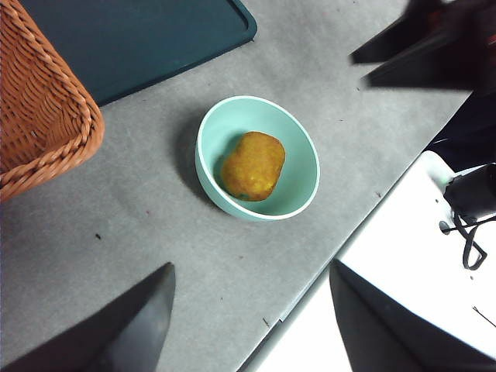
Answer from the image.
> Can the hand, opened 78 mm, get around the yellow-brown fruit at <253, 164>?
yes
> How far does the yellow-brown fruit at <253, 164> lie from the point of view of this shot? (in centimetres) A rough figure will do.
About 31 cm.
